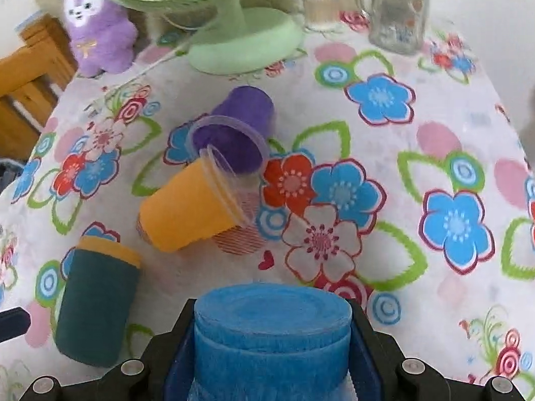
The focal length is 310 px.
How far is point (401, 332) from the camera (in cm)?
23.1
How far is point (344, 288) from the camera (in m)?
0.25
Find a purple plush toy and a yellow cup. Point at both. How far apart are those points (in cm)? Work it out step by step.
Purple plush toy: pixel (101, 30), depth ≈ 37.4 cm
Yellow cup: pixel (197, 207), depth ≈ 23.9 cm
Gap across the image ≈ 37.3 cm
Depth gap = 37.4 - 23.9 = 13.5 cm
Straight-line distance = sqrt(gap across the image^2 + depth gap^2) = sqrt(37.3^2 + 13.5^2) = 39.7 cm
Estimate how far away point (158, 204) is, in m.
0.25
